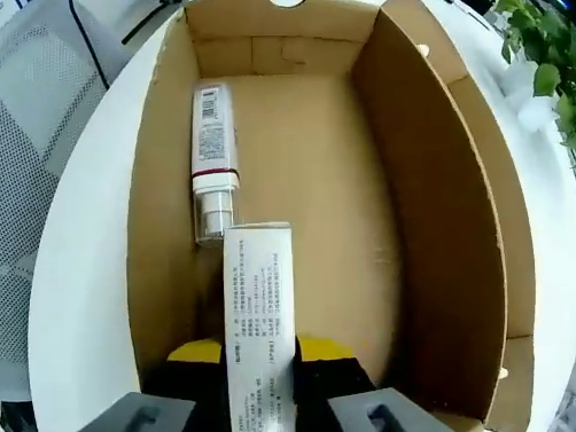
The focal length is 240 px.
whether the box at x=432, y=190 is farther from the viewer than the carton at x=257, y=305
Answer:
yes
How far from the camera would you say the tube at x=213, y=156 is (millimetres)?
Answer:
136 millimetres
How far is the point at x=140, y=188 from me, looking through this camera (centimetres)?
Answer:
7.5 centimetres
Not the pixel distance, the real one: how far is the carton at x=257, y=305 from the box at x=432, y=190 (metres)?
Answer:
0.121 metres
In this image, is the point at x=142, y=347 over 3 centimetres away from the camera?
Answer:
yes
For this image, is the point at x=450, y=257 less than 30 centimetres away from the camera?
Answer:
yes
